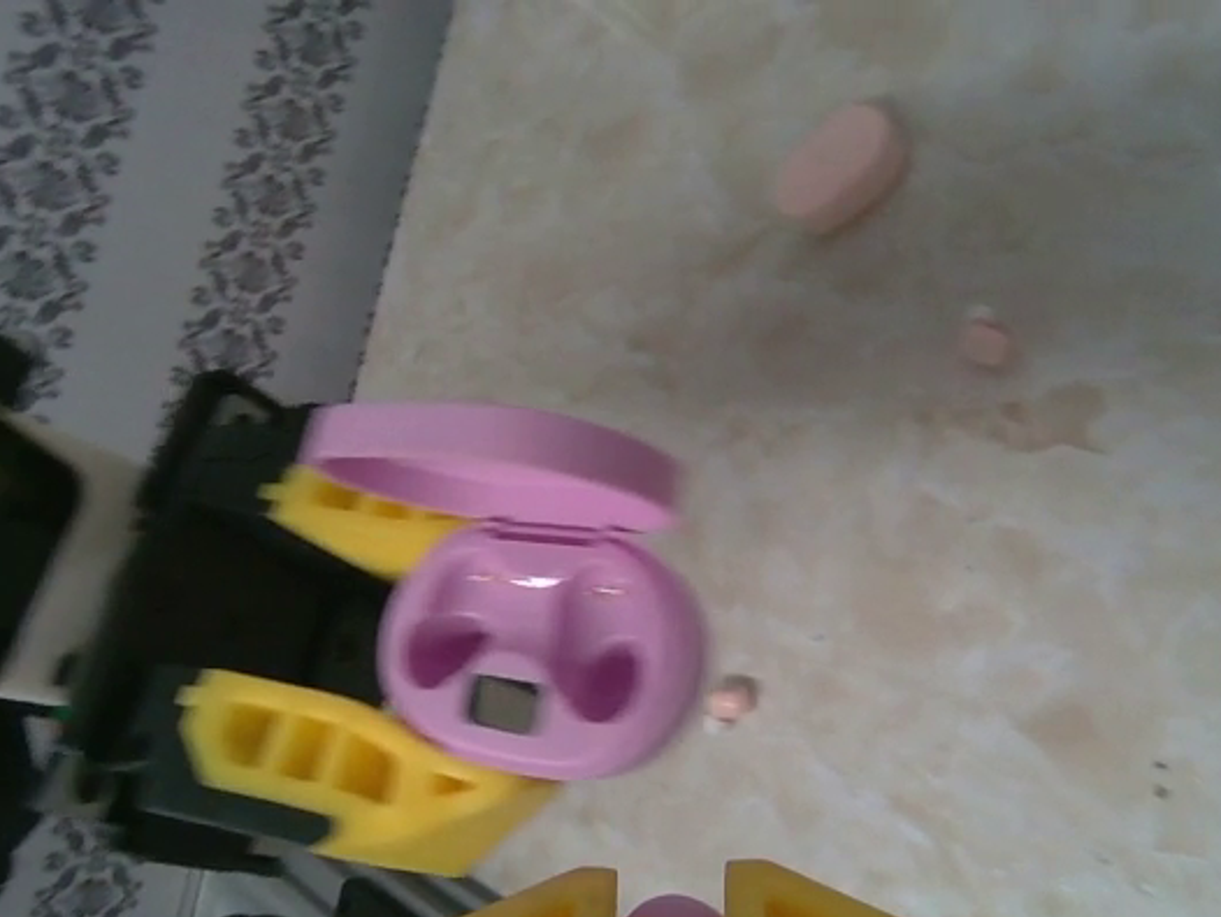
Suppose the picture is rotated 270 degrees counterclockwise. Is the pale pink earbud seen at (985, 342) then in the top or bottom half?
Bottom.

Scanning this image left to right, as in English, would you reach the pale pink earbud seen at (985, 342) after or before the centre?
After.

To slide the salmon-pink case seen at (841, 163) to the nearest side edge of the photo, which way should it move, right or left?
Right.

Which side edge of the image, right or left, would the salmon-pink case seen at (841, 163) reach if pushed sideways along the longest route out?
Left.

